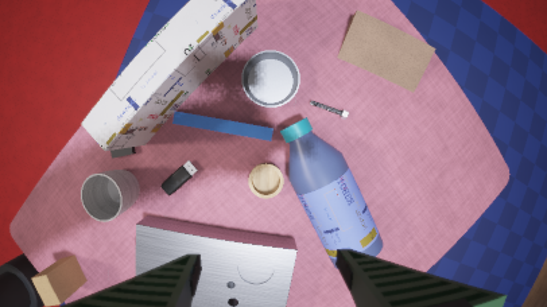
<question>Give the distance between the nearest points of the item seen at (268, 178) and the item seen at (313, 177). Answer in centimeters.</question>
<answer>approx. 0.6 cm</answer>
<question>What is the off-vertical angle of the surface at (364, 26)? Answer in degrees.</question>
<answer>approx. 64°</answer>
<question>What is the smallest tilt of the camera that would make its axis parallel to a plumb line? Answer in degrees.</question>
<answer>approx. 5°</answer>
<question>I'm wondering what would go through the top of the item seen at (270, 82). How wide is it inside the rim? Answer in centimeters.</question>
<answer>approx. 5.7 cm</answer>
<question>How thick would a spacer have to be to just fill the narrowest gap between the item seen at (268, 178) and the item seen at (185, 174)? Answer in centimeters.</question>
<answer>approx. 5.7 cm</answer>
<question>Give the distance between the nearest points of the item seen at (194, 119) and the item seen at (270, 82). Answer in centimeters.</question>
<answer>approx. 2.0 cm</answer>
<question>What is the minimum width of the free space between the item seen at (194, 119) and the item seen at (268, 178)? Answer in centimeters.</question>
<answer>approx. 2.3 cm</answer>
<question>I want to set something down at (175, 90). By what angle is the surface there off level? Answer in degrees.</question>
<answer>approx. 90°</answer>
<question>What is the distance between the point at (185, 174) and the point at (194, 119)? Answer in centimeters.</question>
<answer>approx. 6.2 cm</answer>
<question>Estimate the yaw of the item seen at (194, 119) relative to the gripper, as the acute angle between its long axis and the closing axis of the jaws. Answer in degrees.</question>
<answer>approx. 12°</answer>
